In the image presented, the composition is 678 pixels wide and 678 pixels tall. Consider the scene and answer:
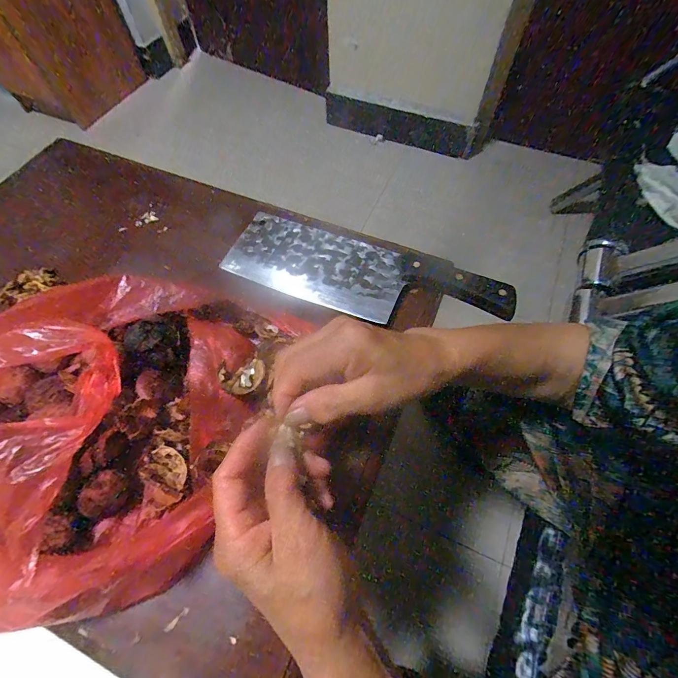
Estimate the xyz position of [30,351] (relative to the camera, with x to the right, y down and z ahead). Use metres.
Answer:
(-0.175, 0.007, 0.197)

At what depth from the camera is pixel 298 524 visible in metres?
0.193

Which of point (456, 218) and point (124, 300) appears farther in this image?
point (456, 218)

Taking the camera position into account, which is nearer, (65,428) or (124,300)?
(65,428)

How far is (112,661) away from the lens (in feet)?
0.783

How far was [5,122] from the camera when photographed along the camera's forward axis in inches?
52.34

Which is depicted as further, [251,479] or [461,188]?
[461,188]

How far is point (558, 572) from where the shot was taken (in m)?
0.375

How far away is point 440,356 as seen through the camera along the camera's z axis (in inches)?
9.06

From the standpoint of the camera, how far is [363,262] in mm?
376

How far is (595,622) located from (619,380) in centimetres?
24.9

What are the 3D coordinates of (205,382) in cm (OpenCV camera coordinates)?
(-10.9, 3.5, 28.1)

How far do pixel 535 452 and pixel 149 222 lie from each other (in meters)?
0.524

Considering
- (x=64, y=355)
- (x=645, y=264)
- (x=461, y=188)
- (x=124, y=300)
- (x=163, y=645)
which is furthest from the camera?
(x=461, y=188)

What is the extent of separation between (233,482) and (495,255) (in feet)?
3.974

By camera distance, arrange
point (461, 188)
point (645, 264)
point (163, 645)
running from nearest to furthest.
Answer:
point (163, 645)
point (645, 264)
point (461, 188)

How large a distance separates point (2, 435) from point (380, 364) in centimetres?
20.2

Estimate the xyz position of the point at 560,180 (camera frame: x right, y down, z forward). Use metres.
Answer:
(0.669, -0.477, 1.041)

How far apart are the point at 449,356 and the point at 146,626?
28.4 cm

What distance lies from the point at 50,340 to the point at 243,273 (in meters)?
0.202

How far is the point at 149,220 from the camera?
0.418 meters

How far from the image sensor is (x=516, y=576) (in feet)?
1.338

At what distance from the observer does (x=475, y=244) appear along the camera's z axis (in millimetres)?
1235
